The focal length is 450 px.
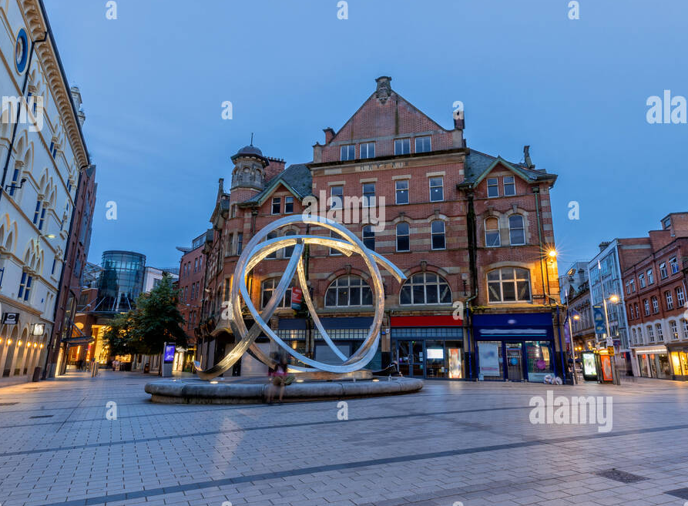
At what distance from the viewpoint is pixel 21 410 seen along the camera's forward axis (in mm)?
14509

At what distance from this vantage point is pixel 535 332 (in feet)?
99.7

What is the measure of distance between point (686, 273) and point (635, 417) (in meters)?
36.4

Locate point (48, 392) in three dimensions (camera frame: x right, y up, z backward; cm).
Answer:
(-1488, -702, -2273)

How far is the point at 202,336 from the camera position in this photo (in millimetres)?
44388

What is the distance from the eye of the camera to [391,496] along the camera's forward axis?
5427 mm

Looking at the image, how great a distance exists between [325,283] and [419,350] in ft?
28.2

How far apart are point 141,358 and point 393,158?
203 ft

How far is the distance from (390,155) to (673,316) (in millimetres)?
31828

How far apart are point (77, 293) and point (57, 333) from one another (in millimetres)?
9709

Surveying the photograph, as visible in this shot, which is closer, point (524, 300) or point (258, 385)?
point (258, 385)

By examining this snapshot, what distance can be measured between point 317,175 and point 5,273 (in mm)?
22100

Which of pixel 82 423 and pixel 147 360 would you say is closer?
pixel 82 423

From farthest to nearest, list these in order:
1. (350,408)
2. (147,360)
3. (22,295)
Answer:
1. (147,360)
2. (22,295)
3. (350,408)

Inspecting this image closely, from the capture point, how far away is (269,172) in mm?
45264

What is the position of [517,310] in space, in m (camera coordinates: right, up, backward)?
(11.93, -3.95, -30.92)

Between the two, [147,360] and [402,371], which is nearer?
[402,371]

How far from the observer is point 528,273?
31.5 m

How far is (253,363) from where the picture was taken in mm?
35147

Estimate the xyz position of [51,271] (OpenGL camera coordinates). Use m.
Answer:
(-22.86, -1.42, -35.07)

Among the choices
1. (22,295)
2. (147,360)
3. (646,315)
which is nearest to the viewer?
(22,295)

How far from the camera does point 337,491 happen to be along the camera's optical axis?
5642 millimetres

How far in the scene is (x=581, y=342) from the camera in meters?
76.2
